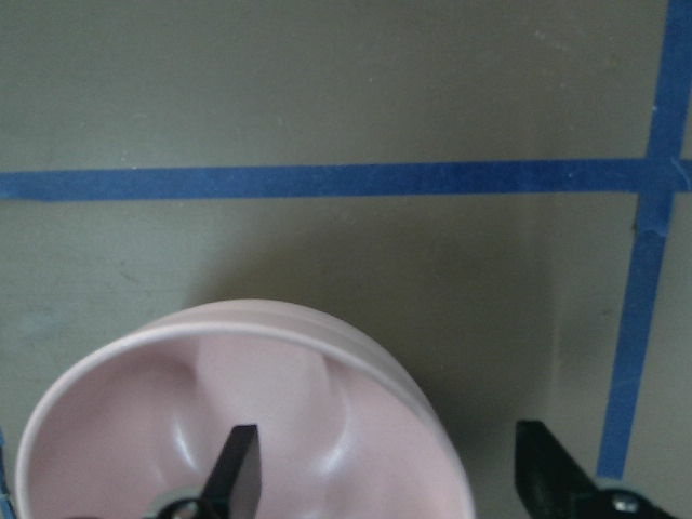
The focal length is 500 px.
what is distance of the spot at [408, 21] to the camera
5.5 inches
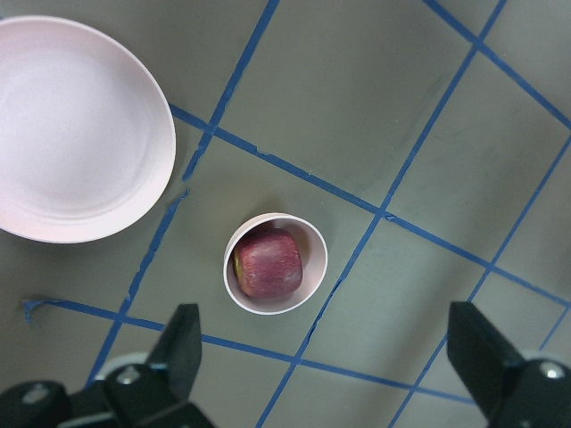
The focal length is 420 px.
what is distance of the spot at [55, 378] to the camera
18.5 inches
